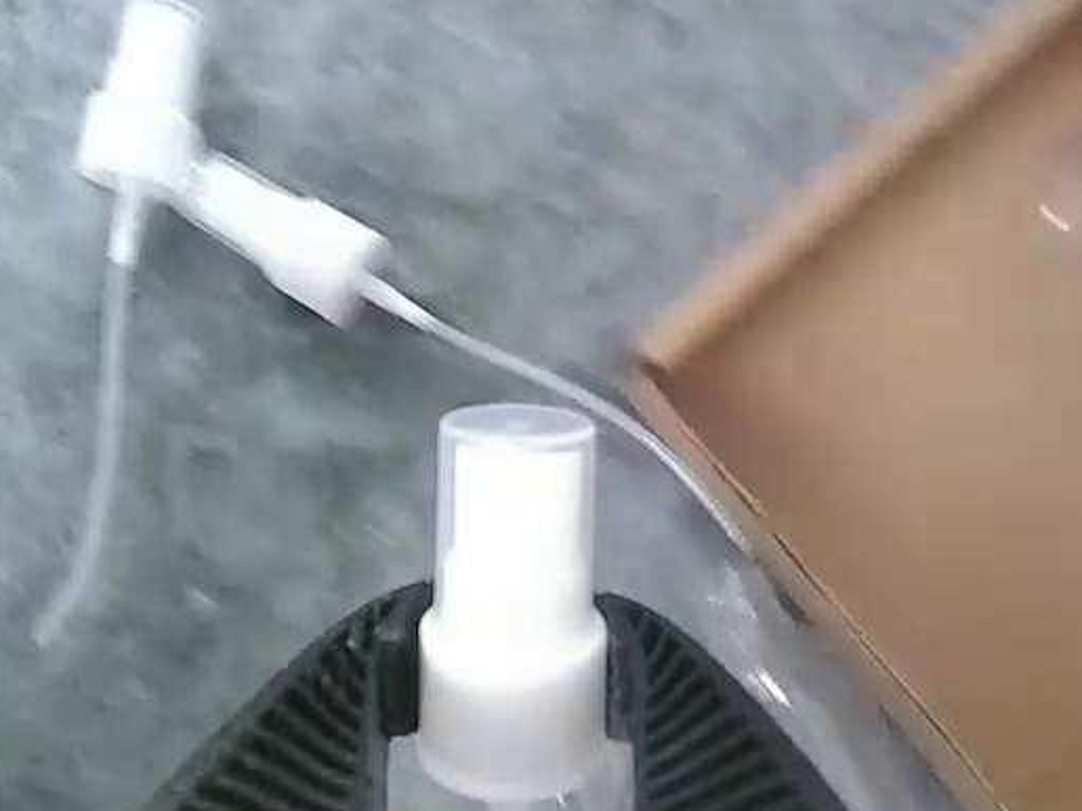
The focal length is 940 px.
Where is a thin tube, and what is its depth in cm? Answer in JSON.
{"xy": [64, 601], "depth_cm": 22.8}
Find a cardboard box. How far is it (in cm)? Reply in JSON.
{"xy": [961, 433], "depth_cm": 24.3}
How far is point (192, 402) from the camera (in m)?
0.23
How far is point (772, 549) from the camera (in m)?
0.22
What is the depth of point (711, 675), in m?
0.11
